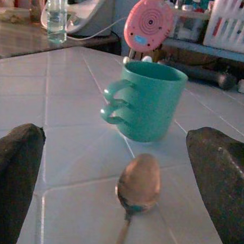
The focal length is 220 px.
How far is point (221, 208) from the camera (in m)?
0.074
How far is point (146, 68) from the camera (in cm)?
29.1
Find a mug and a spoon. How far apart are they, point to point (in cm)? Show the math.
Mug: at (146, 100), depth ≈ 24.7 cm
Spoon: at (137, 193), depth ≈ 19.5 cm
Difference across the image ≈ 9.1 cm
Depth difference = 24.7 − 19.5 = 5.2 cm
Total distance = √(difference across the image² + depth difference²) = √(9.1² + 5.2²) = 10.5 cm
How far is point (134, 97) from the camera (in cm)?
25.0
